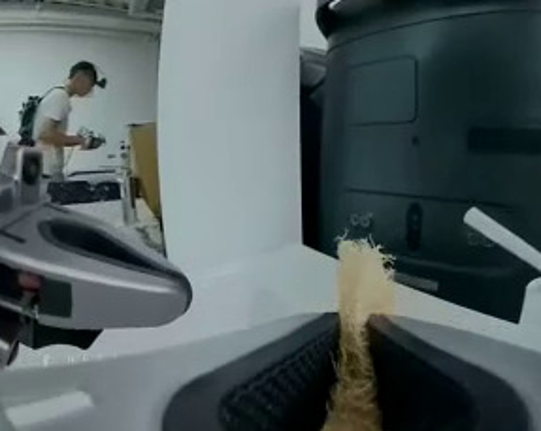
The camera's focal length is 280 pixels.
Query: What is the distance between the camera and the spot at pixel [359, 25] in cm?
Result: ~47.5 cm
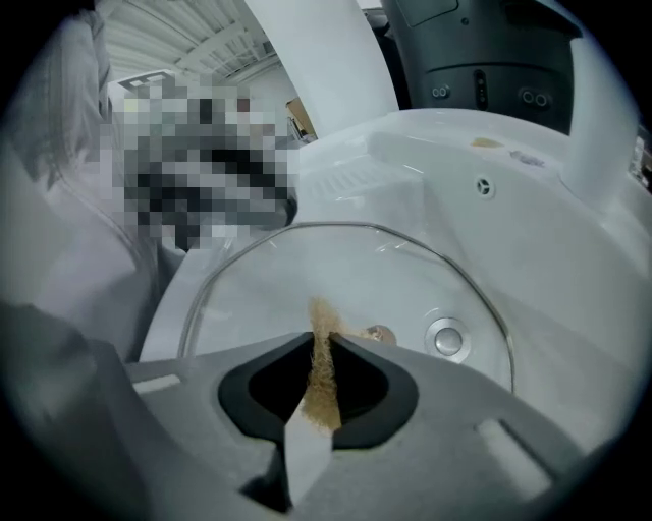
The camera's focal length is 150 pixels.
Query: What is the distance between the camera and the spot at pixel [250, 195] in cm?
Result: ~8.6 cm
